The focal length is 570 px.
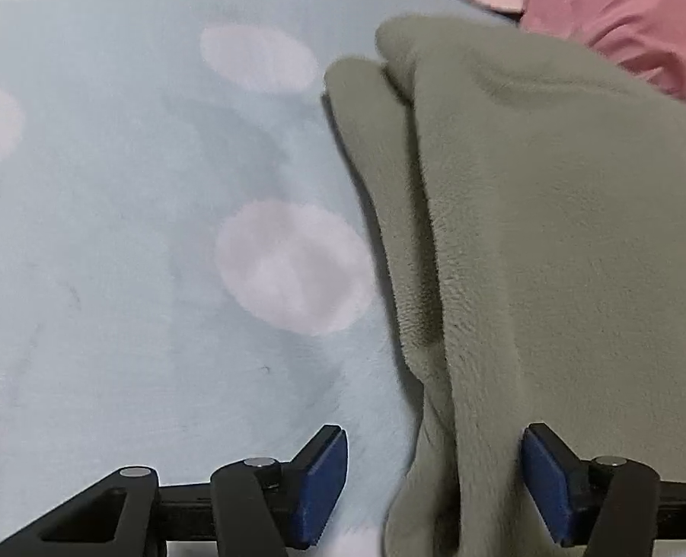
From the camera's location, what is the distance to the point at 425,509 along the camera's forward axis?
154 millimetres

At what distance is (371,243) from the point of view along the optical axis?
0.237 meters

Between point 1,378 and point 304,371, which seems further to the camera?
point 304,371

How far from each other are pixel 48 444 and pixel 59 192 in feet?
0.307

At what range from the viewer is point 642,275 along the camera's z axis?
0.687 feet

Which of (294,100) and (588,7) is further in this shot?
(588,7)

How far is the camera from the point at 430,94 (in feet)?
0.712

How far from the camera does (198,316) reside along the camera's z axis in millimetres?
188

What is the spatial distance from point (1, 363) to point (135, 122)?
0.118m

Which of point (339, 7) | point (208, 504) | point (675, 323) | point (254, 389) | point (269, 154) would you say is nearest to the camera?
point (208, 504)

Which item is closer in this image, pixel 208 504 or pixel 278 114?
pixel 208 504

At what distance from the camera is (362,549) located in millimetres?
159

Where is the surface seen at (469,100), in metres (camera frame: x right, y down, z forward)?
(0.050, -0.074, 0.223)

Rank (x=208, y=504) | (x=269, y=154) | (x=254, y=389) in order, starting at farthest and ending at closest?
(x=269, y=154) > (x=254, y=389) > (x=208, y=504)

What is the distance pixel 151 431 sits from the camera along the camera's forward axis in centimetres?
15.9

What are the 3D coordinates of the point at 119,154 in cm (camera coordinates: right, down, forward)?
(-9.1, -5.0, 21.3)

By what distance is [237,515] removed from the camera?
0.278ft

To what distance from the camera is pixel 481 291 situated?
6.77 inches

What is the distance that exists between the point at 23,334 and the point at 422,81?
174 mm

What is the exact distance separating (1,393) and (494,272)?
6.27 inches

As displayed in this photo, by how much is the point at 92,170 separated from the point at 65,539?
15.7cm

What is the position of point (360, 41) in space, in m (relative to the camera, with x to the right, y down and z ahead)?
(0.007, -0.146, 0.331)

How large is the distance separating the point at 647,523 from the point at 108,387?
0.148 m
